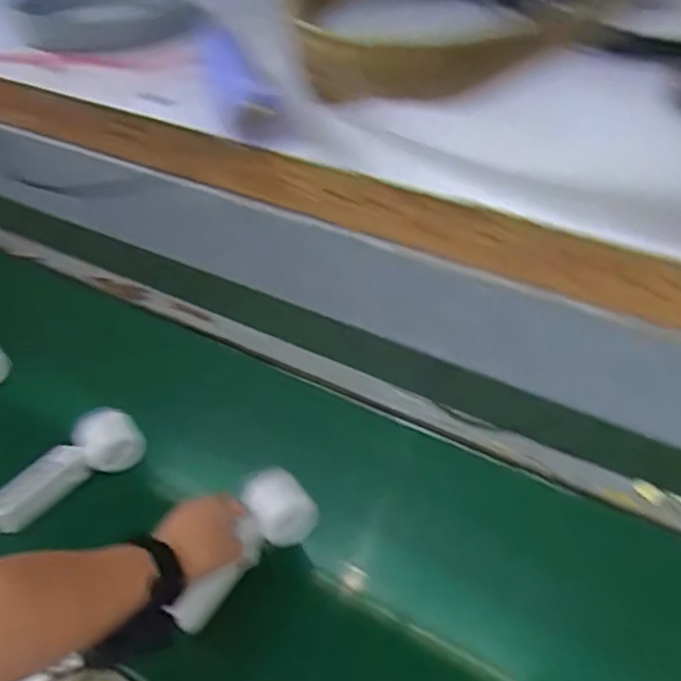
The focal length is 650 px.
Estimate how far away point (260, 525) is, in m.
0.601
